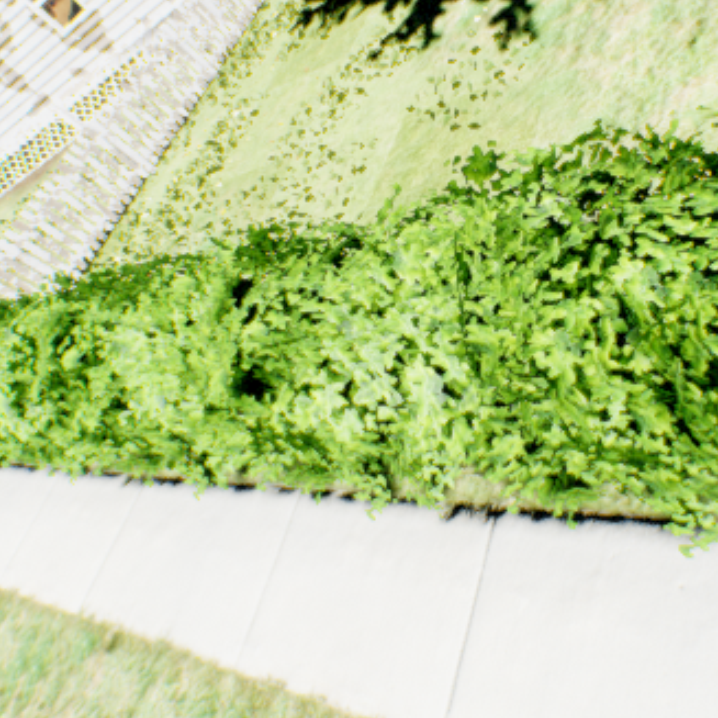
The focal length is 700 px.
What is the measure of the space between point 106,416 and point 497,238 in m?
4.11

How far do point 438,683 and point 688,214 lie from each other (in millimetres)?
2878

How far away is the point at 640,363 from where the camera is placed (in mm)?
2306

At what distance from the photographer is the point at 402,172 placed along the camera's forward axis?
713 centimetres

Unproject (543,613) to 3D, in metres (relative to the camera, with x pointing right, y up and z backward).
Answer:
(0.97, -1.28, -3.75)

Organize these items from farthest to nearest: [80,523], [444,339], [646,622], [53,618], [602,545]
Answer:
1. [80,523]
2. [53,618]
3. [602,545]
4. [646,622]
5. [444,339]

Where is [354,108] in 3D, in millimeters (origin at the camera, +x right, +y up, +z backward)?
(-38, 3237, -8755)

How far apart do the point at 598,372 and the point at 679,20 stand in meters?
4.57

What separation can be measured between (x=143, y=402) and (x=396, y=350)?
2.48 metres

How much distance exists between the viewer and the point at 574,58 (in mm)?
6104

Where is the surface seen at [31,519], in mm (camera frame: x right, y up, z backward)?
(-3307, -1563, -8345)

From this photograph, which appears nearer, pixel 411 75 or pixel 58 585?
pixel 58 585

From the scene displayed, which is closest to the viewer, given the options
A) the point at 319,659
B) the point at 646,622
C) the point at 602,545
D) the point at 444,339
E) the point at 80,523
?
the point at 444,339

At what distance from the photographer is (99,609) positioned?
658cm

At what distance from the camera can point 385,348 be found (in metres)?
3.03

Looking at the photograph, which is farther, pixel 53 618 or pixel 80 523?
pixel 80 523

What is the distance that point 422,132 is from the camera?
7.29m

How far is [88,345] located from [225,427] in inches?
45.4

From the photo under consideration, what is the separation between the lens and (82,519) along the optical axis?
7602 millimetres

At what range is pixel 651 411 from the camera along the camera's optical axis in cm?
271

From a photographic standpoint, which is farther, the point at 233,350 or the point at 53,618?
the point at 53,618

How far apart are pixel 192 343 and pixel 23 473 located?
5808 millimetres

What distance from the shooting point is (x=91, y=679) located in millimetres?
6151
